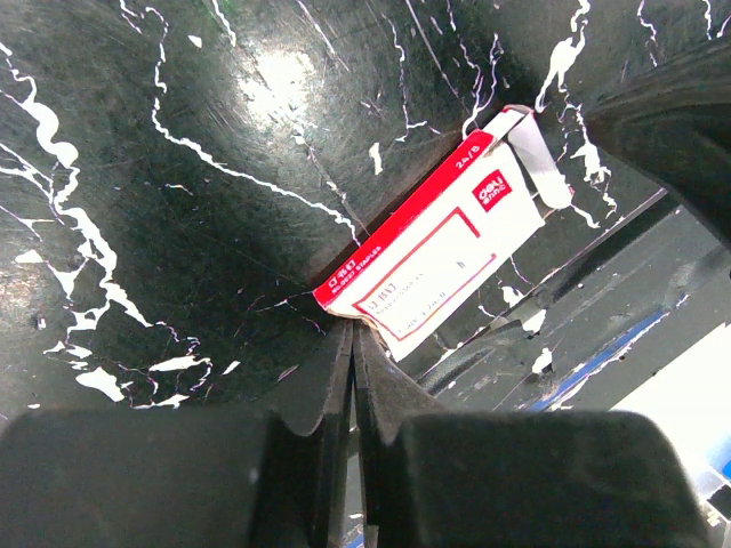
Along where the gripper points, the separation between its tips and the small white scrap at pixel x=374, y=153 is 2.2 centimetres.
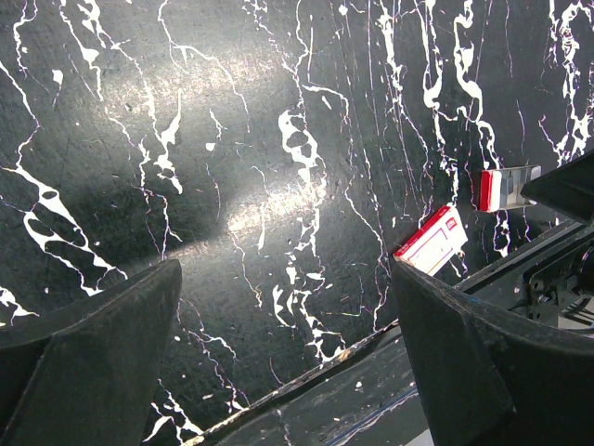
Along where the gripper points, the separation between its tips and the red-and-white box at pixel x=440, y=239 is 11.3 centimetres.
